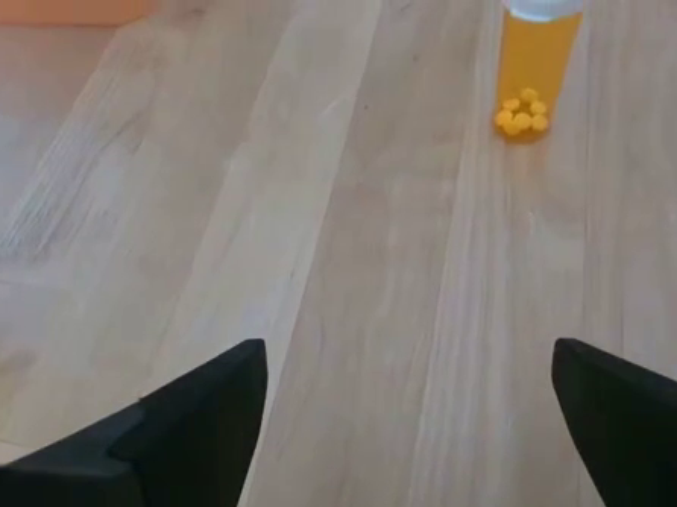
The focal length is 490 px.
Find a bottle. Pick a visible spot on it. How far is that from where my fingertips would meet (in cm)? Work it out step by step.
Where the fingertips would meet: pixel (413, 364), depth ~ 11.0 cm
Bottle: pixel (541, 22), depth ~ 14.1 cm
Ahead = object depth - fingertip depth = 14.1 - 11.0 = 3.1 cm
Right of the fingertips ~ 4.0 cm
Down from the fingertips ~ -9.3 cm
Distance = sqrt(ahead**2 + right**2 + down**2) = sqrt(3.1**2 + 4.0**2 + (-9.3)**2) = 10.6 cm
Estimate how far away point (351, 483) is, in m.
0.144
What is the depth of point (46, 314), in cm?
18.5
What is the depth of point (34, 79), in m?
0.249
